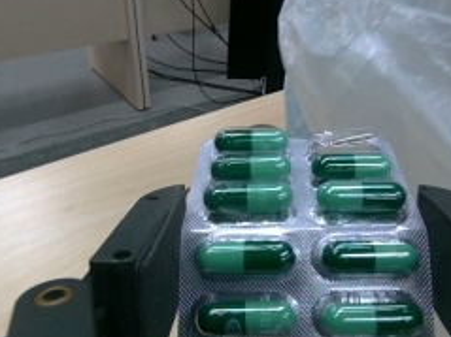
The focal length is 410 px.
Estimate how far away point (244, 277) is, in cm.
7.6
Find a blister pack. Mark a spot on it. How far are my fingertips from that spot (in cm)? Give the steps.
Where the fingertips would meet: at (303, 211), depth ≈ 11.4 cm
Blister pack: at (308, 313), depth ≈ 7.5 cm
Forward = object depth - fingertip depth = 7.5 - 11.4 = -3.9 cm
Right of the fingertips ≈ -0.2 cm
Down from the fingertips ≈ 1.6 cm
Total distance = √(forward² + right² + down²) = √((-3.9)² + (-0.2)² + 1.6²) = 4.2 cm
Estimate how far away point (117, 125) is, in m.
1.699
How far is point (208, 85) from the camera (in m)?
1.992
